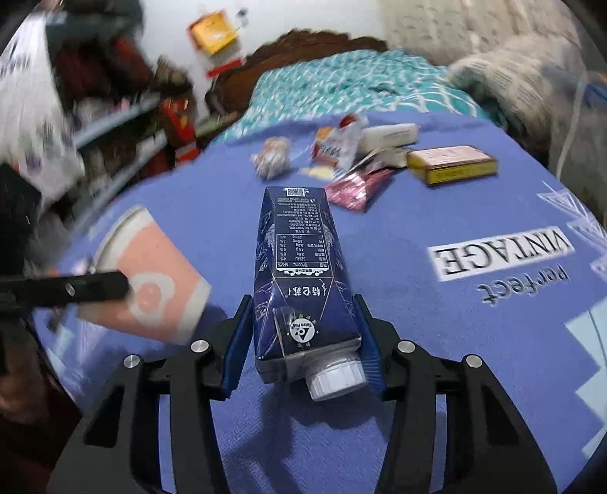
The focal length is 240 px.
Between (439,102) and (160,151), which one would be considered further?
(160,151)

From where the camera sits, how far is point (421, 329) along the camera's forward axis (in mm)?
130

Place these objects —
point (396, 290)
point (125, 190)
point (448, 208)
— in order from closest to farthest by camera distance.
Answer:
point (396, 290)
point (448, 208)
point (125, 190)

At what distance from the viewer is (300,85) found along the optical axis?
4.658 feet

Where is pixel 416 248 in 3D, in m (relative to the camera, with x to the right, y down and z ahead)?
(0.091, 0.001, 0.178)

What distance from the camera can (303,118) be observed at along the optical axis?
491 mm

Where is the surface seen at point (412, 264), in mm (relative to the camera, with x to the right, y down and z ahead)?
(84, 13, 168)

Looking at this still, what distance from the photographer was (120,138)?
1.210 meters

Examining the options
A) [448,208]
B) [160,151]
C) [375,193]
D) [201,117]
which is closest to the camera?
[448,208]

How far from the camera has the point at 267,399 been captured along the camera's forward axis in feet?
0.398

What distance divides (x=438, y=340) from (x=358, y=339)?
0.070m

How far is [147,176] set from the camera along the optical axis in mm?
1509

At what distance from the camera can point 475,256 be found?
154 mm

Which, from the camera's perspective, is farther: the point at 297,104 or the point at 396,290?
the point at 297,104

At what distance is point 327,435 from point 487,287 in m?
0.144

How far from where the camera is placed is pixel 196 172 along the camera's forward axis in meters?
0.501

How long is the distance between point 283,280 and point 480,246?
0.543ft

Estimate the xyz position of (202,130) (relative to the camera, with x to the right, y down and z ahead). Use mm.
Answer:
(-848, -979, 1697)

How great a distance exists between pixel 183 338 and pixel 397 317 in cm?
13.7

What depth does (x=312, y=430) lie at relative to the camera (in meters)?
0.103

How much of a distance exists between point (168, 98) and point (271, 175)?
6.629 ft

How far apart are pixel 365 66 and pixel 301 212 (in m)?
1.972
